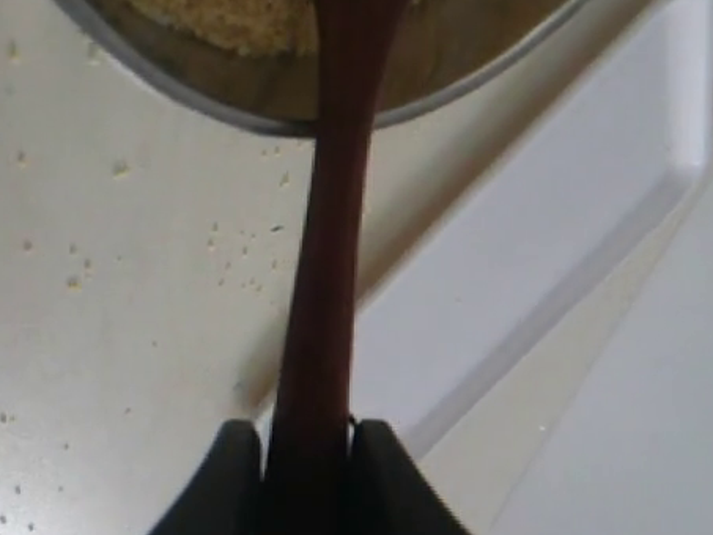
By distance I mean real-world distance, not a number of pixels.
Q: distance between the spot at (365, 258) and the spot at (602, 219)? Reply in plain English.
Answer:
Estimated: 0.181 m.
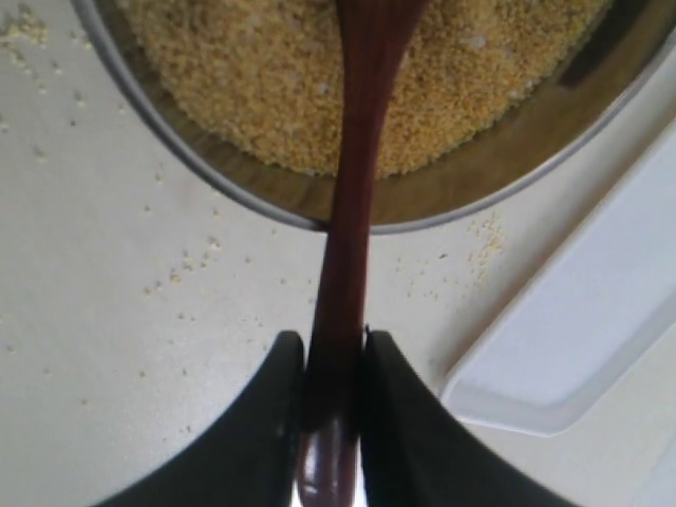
Q: distance between the spot at (544, 81) and the spot at (661, 141)? Reply in plain English.
Answer:
Estimated: 0.158 m.
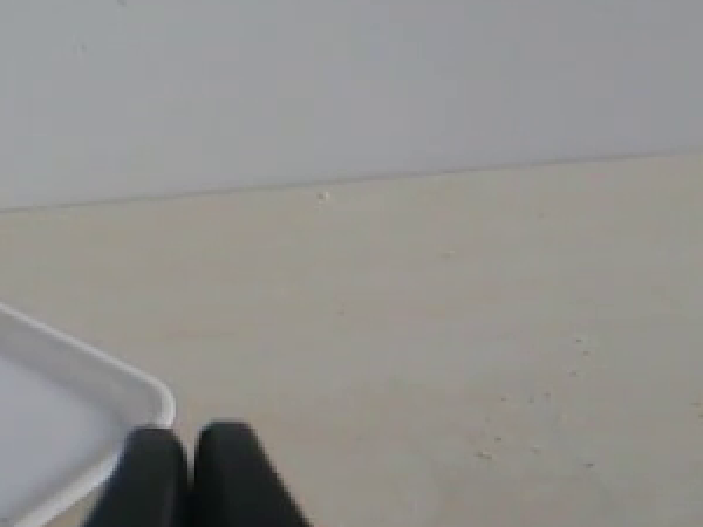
Q: distance between the spot at (397, 237) and the spot at (430, 382)? Reply in plain English.
Answer:
Estimated: 0.140 m.
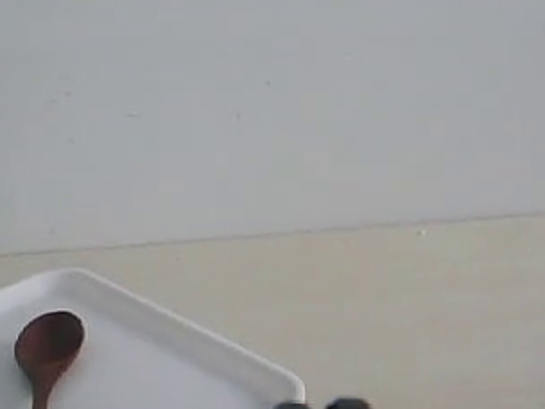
Q: distance between the spot at (110, 180) and the spot at (454, 278)? Reply in plain English.
Answer:
Estimated: 0.266 m.
